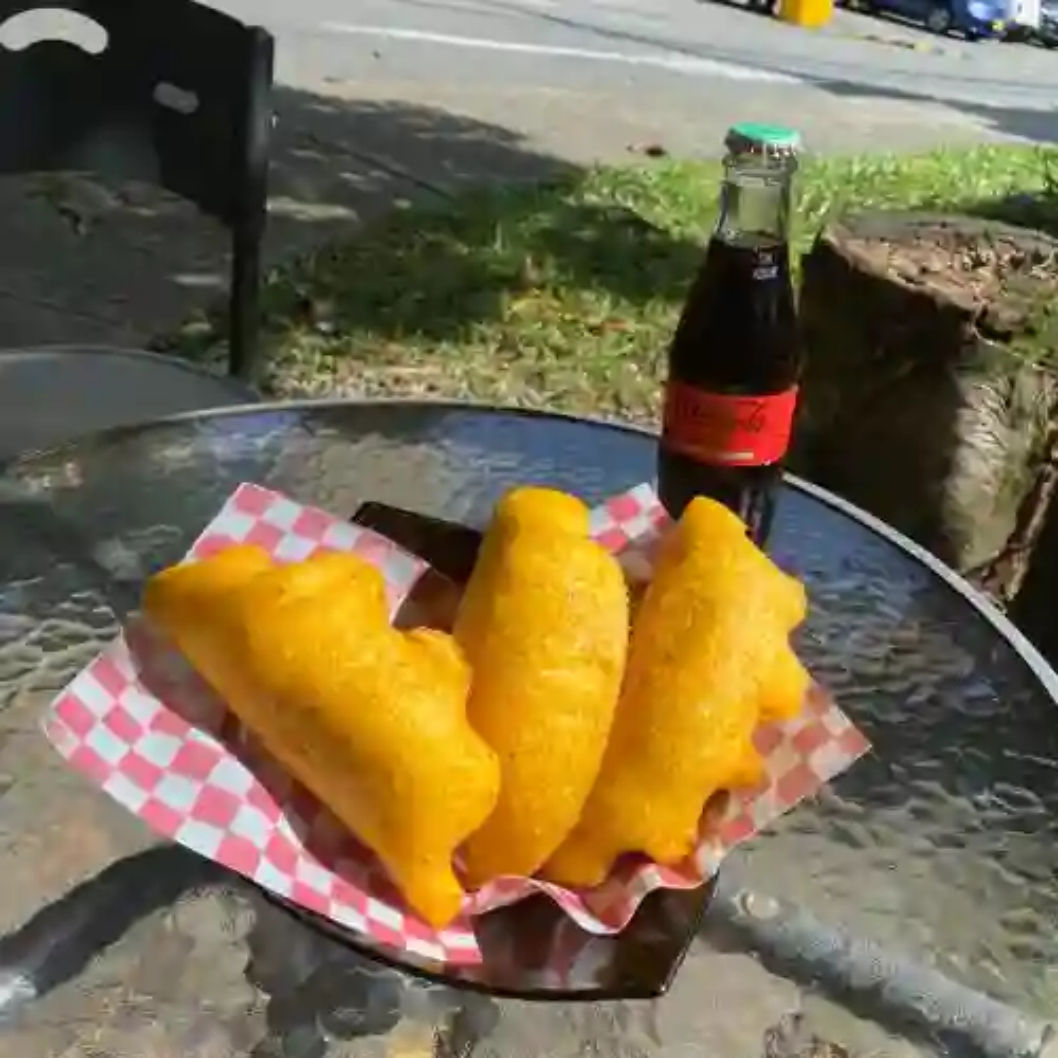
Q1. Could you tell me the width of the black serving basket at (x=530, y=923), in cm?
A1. 13.3 centimeters or so.

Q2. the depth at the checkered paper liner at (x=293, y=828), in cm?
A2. I'd estimate 90.2 centimeters.

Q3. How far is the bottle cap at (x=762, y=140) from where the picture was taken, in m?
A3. 1.027 meters.

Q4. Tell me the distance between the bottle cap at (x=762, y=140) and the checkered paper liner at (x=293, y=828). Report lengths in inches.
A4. That's roughly 13.3 inches.

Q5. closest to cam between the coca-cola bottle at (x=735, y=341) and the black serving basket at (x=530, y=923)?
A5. the black serving basket

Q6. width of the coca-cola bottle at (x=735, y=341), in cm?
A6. It's about 5.2 centimeters across.

